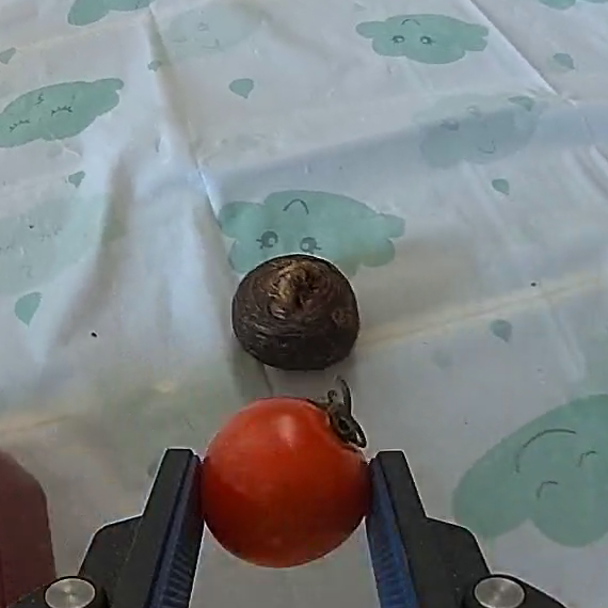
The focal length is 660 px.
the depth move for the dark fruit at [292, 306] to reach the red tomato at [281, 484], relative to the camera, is closer
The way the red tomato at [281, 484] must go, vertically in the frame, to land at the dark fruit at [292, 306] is up.
